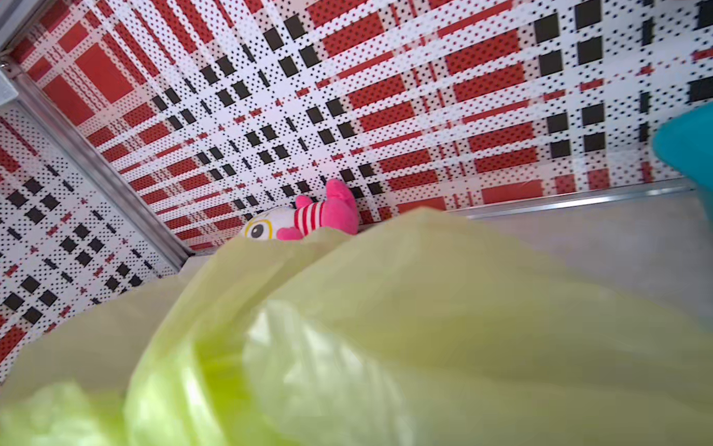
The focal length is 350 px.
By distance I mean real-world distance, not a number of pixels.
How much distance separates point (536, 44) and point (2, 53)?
2.340 feet

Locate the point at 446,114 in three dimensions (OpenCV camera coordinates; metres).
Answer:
(0.103, -0.121, 0.432)

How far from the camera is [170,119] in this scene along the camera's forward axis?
499 mm

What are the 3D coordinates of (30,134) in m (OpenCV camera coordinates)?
(-0.550, -0.139, 0.503)

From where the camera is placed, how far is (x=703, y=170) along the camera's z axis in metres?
0.269

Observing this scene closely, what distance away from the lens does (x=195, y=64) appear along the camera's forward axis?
430 millimetres

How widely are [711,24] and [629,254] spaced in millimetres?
191

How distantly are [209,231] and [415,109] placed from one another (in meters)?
0.466

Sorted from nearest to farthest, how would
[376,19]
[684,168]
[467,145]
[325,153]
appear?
[684,168]
[376,19]
[467,145]
[325,153]

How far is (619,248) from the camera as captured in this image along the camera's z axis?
36.8cm

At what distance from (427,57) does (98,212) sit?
2.030 ft

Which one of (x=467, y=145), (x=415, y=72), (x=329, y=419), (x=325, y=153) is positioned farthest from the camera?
(x=325, y=153)

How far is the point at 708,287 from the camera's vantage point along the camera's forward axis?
0.319 metres

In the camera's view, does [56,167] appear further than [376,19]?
Yes

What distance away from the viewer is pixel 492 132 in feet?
1.441

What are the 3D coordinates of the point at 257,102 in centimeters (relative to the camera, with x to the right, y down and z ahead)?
(-13.8, -15.5, 45.7)

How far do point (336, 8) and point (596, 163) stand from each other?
0.337 metres

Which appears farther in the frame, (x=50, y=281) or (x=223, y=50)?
(x=50, y=281)

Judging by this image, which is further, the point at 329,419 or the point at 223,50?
the point at 223,50

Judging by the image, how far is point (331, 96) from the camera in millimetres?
437

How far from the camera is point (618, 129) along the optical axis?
1.353 feet

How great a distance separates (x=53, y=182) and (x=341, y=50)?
1.770 ft

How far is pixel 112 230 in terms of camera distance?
0.613 meters
